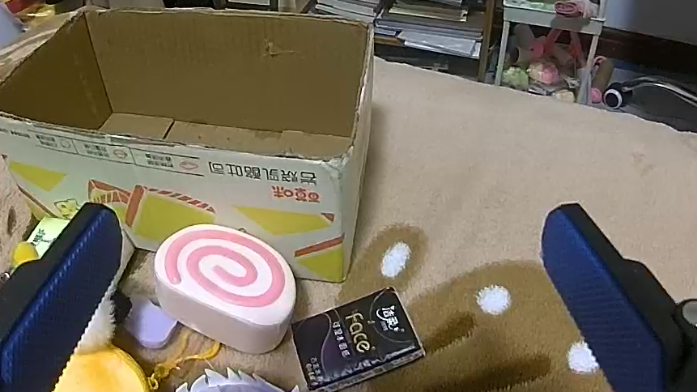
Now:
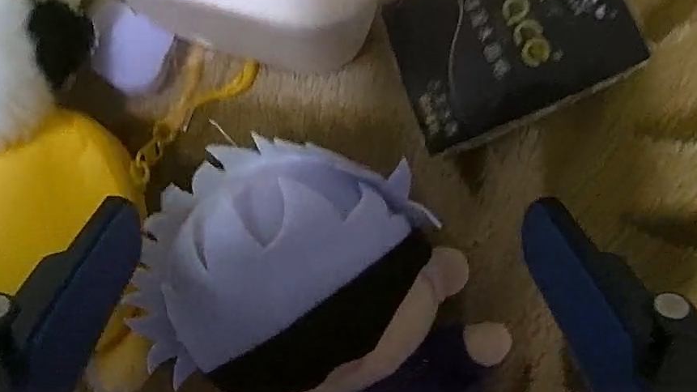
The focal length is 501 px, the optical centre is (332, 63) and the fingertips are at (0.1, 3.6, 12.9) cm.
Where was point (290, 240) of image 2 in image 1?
out of view
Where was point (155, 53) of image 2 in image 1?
[165, 328]
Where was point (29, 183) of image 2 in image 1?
[85, 375]
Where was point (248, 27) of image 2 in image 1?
[228, 320]
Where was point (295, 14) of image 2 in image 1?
[251, 318]
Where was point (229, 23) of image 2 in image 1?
[220, 316]
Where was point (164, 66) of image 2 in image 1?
[170, 335]
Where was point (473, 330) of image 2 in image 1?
out of view
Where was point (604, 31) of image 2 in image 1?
[396, 339]
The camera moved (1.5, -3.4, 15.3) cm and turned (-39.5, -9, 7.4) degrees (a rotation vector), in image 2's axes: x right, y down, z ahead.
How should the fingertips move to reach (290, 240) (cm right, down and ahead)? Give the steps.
Same point in image 1: out of view, so can't triangulate
Depth ≈ 10.1 cm
Right of the camera = (x − centre x) × depth ÷ focal length = (290 − 332) × 10.1 ÷ 501 = -0.8 cm
Down from the camera = (y − centre y) × depth ÷ focal length = (240 − 63) × 10.1 ÷ 501 = 3.6 cm
From the fingertips = (right, down, depth) − fingertips = (-0.8, 3.6, 10.1) − (0.1, 3.6, 12.9) = (-0.9, 0.0, -2.8) cm
Between the fingers? maybe
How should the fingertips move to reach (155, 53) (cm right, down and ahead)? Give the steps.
Same point in image 1: (165, 328)
Lens distortion: too large to triangulate
Depth ≈ 16.1 cm
Right of the camera ≈ -5.9 cm
Down from the camera ≈ -0.3 cm
From the fingertips = (right, down, depth) − fingertips = (-5.9, -0.3, 16.1) − (0.1, 3.6, 12.9) = (-6.0, -3.9, 3.2) cm
Between the fingers? no
